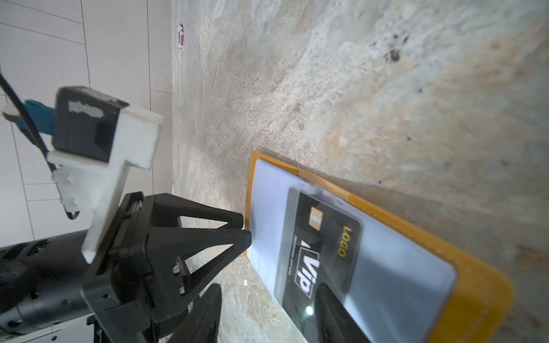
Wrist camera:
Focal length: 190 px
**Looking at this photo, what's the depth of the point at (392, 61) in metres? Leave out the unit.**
0.088

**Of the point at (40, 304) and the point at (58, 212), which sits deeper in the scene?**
point at (58, 212)

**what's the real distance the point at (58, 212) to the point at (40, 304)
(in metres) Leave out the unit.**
0.531

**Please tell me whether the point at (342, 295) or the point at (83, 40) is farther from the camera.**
point at (83, 40)

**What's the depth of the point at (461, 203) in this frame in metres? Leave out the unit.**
0.072

